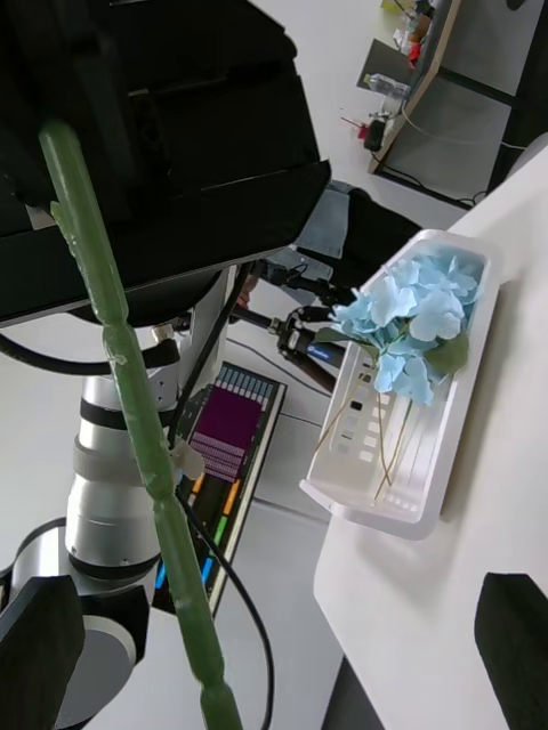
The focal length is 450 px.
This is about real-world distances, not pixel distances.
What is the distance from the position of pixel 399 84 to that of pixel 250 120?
2.253 m

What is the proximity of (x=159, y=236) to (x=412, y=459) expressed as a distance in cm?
57.2

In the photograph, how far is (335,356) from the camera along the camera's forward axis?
3.572 ft

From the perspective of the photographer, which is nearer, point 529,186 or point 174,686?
point 529,186

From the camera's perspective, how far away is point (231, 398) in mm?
2169

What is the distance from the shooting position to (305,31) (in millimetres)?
2350

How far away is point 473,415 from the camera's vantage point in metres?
0.527

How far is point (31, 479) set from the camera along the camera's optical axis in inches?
86.58

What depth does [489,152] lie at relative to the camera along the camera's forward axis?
2.442 metres

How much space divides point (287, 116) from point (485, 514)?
0.441 metres

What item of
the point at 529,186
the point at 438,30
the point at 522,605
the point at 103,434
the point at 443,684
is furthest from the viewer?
the point at 438,30

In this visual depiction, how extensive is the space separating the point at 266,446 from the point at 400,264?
159.1cm

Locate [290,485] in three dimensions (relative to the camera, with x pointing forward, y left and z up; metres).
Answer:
(2.258, -0.112, -0.598)

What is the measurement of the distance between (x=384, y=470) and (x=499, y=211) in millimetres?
420

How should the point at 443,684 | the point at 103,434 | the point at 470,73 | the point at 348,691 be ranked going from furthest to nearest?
the point at 470,73
the point at 348,691
the point at 443,684
the point at 103,434

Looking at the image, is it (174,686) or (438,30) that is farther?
(174,686)

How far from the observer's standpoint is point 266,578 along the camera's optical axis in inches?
88.83

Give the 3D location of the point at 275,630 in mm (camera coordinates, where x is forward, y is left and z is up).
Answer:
(2262, -38, -1341)

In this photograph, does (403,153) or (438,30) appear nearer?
(438,30)

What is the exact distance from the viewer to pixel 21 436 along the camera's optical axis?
2.199 meters

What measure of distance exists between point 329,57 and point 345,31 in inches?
6.40

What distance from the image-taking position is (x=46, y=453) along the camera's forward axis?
7.237 feet

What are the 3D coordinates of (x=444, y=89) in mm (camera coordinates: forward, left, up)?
(2411, -958, 1508)
